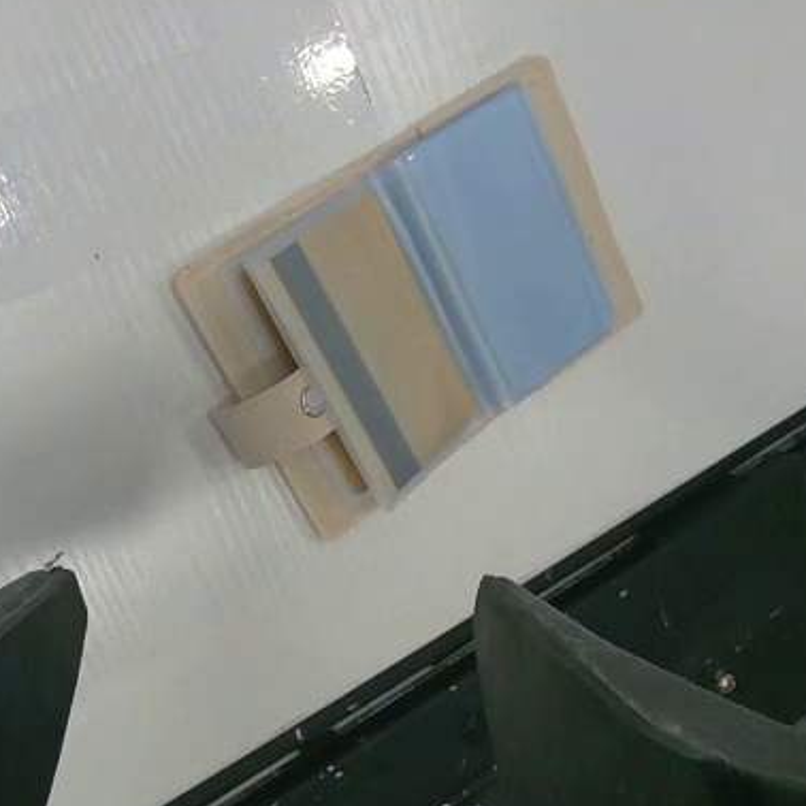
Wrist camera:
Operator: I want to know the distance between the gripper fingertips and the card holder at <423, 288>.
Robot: 6.5 inches.
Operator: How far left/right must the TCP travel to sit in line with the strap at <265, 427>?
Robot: Left: 0.3 inches.
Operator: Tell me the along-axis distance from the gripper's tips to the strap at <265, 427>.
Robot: 3.8 inches.
